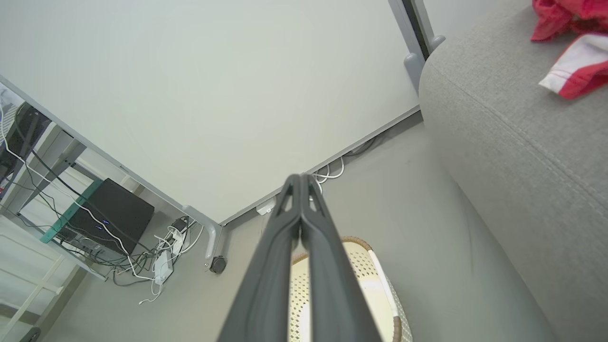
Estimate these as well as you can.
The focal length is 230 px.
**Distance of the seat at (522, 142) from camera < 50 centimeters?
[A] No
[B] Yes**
B

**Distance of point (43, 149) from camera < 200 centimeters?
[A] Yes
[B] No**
A

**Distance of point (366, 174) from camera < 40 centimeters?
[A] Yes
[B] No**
B

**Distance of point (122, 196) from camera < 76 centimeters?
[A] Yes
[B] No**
B

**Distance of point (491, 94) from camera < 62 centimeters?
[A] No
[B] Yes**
B

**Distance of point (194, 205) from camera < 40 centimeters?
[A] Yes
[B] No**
B

